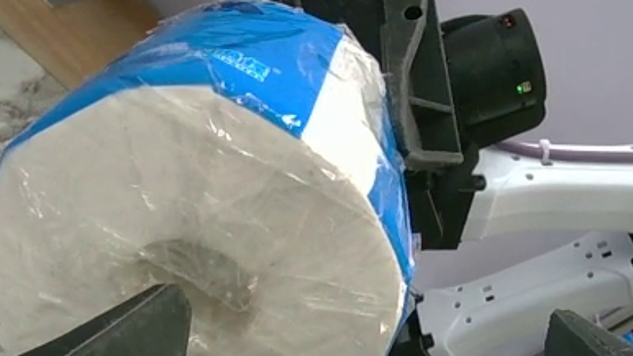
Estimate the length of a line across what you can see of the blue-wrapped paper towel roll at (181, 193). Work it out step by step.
True span ≈ 9.4 cm
Edge pixels: (45, 116), (401, 319)
Span in pixels = √((401 − 45)² + (319 − 116)²) = 410 px
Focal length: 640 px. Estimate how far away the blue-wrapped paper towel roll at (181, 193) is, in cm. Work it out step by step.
Depth = focal length × true span ÷ span in pixels = 640 × 9.4 ÷ 410 = 14.7 cm
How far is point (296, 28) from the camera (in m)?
0.188
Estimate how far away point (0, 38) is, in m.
0.605
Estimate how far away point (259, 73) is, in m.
0.145
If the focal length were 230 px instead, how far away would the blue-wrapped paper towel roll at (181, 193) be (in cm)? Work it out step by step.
Depth = focal length × true span ÷ span in pixels = 230 × 9.4 ÷ 410 = 5.3 cm
